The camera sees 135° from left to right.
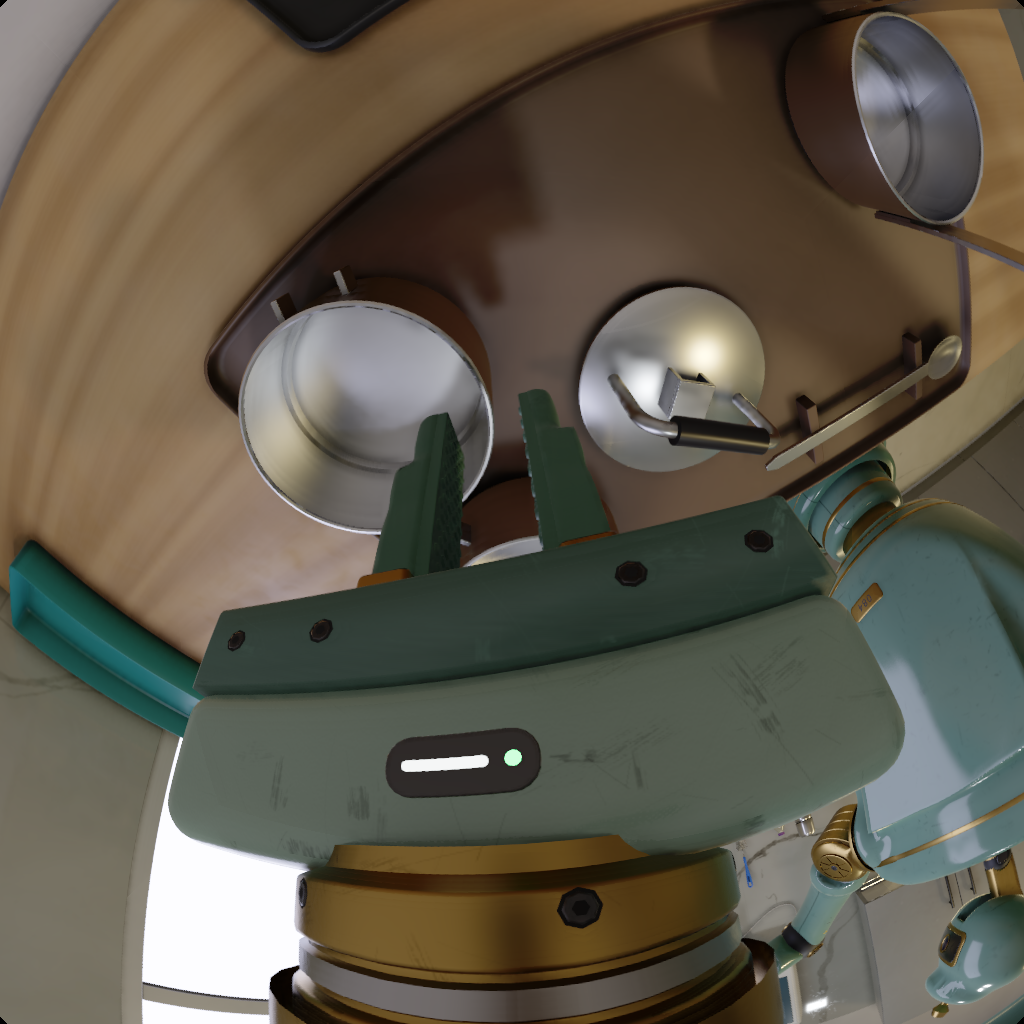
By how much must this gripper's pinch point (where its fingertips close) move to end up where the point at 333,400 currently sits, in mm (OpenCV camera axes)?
(-87, -29, 62)

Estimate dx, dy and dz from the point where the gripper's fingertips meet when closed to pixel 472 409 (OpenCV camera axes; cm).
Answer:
(-1.3, -2.4, 7.3)

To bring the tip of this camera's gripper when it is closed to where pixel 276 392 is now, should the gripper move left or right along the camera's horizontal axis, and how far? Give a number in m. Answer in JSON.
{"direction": "left", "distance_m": 0.110}

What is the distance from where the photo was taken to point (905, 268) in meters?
0.16

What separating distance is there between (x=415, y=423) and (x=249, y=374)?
0.10 meters

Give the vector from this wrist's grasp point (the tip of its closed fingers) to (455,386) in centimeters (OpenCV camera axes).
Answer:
(-2.1, -3.4, 6.3)

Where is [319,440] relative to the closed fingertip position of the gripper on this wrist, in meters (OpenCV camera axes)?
(-0.098, -0.009, 0.072)

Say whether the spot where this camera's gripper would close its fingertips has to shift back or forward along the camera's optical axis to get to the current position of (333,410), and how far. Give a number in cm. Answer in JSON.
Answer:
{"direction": "forward", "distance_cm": 6.5}

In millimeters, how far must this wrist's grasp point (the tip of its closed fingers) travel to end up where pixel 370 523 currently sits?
90

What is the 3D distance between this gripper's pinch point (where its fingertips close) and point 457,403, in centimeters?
7.7

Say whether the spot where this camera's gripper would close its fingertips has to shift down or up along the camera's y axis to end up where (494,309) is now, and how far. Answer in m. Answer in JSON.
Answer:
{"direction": "up", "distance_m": 0.065}

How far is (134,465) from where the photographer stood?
22.5cm

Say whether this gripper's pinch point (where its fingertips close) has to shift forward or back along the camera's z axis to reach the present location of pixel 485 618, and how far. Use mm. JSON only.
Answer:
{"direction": "back", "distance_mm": 89}

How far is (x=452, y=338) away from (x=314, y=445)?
11.9 centimetres

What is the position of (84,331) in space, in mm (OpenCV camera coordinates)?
(-265, -112, 157)

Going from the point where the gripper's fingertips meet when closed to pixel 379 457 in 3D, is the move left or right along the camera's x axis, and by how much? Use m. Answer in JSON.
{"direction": "left", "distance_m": 0.067}

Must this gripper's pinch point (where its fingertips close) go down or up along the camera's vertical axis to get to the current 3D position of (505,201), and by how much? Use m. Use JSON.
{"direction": "up", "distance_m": 0.105}

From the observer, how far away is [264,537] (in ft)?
0.91

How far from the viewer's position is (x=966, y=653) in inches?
10.21

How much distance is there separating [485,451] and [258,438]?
0.11m
